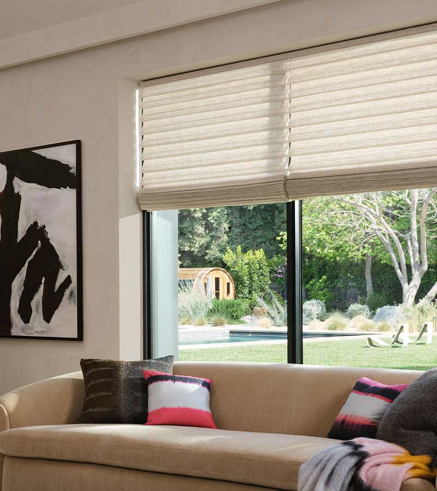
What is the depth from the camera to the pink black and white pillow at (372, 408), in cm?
309.4
